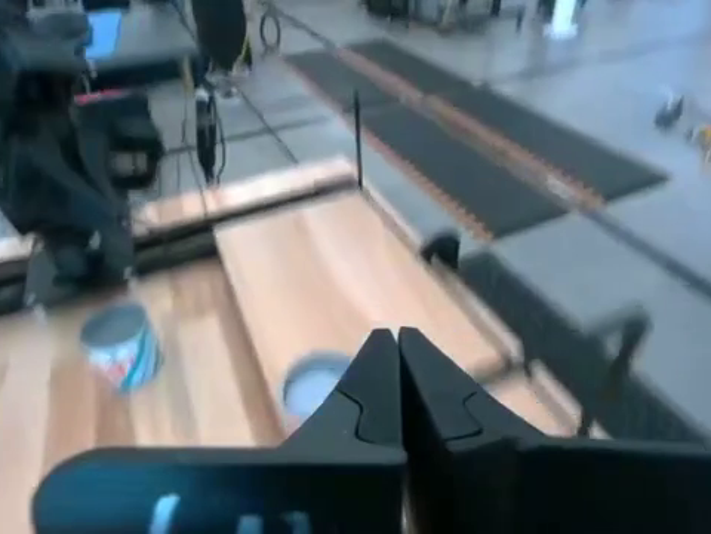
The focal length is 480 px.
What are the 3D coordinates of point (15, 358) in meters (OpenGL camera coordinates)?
(-0.364, -0.097, -0.498)

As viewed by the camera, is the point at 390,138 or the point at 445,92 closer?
the point at 390,138

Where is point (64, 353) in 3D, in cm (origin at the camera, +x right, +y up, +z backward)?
(-31.1, -9.3, -50.1)

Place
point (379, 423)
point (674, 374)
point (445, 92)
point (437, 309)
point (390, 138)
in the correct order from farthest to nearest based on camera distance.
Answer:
1. point (445, 92)
2. point (390, 138)
3. point (674, 374)
4. point (437, 309)
5. point (379, 423)

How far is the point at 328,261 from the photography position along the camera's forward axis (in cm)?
53.4

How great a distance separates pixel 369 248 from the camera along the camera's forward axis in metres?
0.548

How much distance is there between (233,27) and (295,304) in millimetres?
3709

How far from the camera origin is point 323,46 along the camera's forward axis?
456.4cm

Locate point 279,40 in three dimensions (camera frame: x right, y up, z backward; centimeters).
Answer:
(-74.1, 218.3, -462.8)

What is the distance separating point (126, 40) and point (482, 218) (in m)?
1.643

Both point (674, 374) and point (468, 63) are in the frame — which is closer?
point (674, 374)

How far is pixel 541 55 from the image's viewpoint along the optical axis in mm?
4068

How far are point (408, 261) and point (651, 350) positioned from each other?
1.385 meters

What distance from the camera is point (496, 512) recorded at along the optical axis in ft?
0.163

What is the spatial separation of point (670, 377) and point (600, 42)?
3.796 metres

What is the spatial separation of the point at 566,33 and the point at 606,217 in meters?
3.080

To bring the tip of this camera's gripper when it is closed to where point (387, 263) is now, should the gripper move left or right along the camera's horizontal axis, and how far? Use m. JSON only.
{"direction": "right", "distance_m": 0.027}

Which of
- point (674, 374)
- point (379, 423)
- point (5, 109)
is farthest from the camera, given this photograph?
point (674, 374)

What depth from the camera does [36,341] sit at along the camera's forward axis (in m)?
0.514

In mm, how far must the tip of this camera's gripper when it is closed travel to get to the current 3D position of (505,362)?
336

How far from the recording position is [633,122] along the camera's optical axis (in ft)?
9.769

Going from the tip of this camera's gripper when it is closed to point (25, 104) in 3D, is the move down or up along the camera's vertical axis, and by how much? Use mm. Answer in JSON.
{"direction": "up", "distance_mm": 135}

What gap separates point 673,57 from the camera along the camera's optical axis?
3777 mm

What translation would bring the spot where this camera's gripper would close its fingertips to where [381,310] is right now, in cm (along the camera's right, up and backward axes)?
(1.8, -2.3, -36.1)

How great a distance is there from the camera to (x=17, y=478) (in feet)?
1.291

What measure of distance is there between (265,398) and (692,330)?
1.683 meters

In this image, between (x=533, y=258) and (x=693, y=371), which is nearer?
(x=693, y=371)
